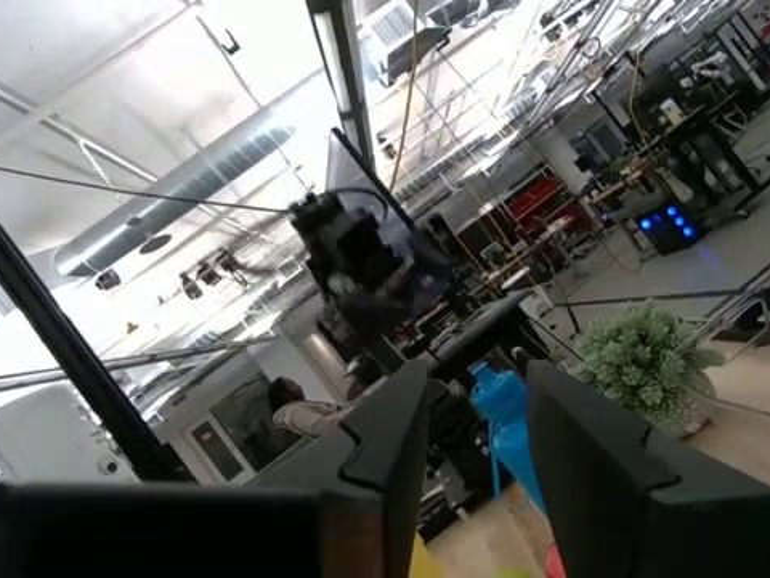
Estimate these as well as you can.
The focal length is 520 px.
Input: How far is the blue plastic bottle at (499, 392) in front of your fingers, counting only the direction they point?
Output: 314 mm
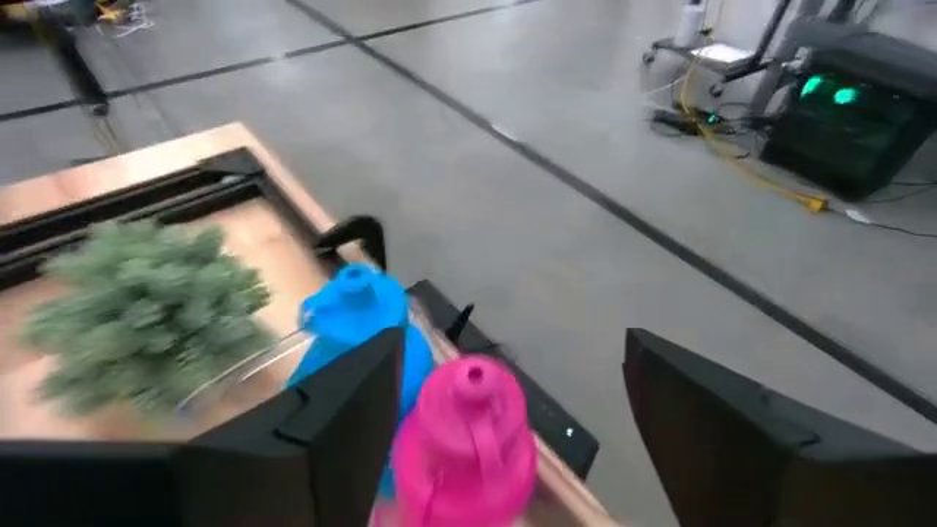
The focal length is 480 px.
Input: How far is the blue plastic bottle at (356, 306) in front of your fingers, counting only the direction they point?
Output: 108 mm
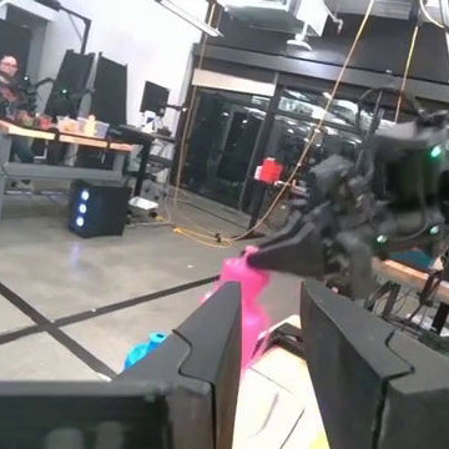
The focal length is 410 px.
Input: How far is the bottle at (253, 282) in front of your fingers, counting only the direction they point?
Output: 284 mm
